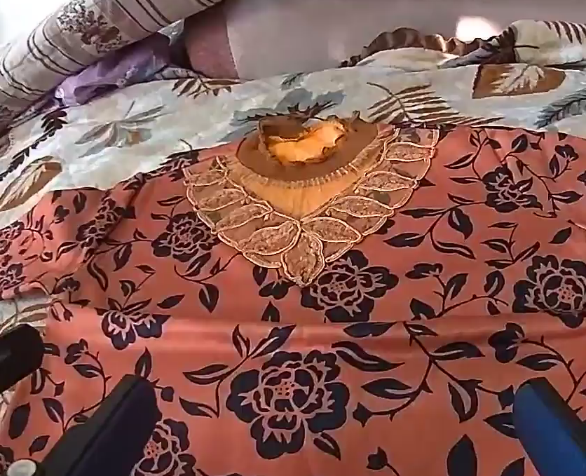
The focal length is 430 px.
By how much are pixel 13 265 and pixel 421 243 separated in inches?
18.02

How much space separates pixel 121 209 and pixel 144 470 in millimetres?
303

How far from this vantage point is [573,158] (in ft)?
1.245

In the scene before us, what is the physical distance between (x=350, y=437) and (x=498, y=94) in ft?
1.631

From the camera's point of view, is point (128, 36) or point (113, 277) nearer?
point (113, 277)

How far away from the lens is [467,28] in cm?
59.9

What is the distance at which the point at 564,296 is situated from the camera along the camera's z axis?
0.887 feet

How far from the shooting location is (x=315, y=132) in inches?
18.98

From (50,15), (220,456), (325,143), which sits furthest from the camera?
(50,15)

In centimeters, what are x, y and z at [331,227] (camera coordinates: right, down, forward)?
(3.5, -0.9, 38.6)

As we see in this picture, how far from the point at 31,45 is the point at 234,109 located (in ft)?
1.222

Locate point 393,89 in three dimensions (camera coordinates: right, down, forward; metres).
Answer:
(0.137, -0.208, 0.563)

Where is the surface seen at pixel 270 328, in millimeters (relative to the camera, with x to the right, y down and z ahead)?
(-16, 61, 287)

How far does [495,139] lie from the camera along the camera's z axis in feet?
1.369

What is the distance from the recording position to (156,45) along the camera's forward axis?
2.284 ft

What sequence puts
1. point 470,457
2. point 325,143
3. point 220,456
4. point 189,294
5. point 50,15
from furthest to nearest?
point 50,15, point 325,143, point 189,294, point 220,456, point 470,457

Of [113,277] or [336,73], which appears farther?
[336,73]

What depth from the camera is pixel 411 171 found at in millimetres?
422

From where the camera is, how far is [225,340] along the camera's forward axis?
0.959ft

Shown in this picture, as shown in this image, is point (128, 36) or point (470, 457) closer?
point (470, 457)

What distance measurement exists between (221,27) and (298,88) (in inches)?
8.42

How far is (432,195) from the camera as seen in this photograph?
1.283ft

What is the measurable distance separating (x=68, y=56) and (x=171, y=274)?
0.478m
